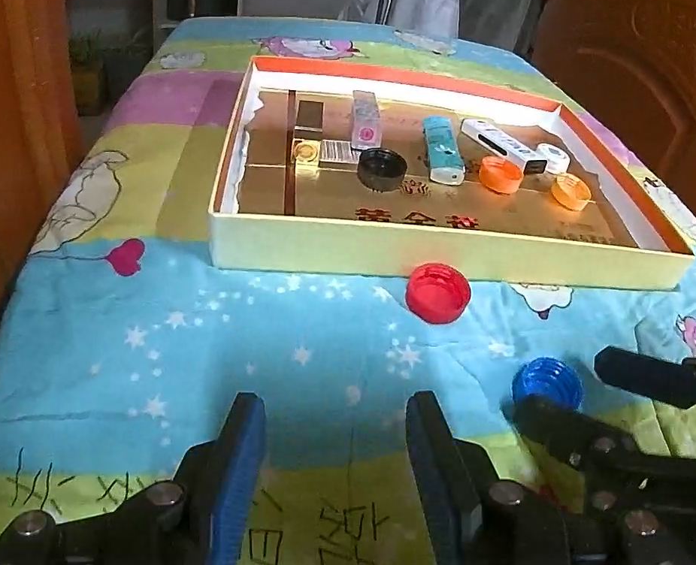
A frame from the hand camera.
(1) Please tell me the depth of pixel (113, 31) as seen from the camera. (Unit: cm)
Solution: 157.5 cm
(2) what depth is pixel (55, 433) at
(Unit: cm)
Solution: 14.0 cm
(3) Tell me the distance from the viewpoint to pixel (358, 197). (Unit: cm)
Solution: 27.1 cm
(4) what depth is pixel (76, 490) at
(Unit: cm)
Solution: 12.8 cm
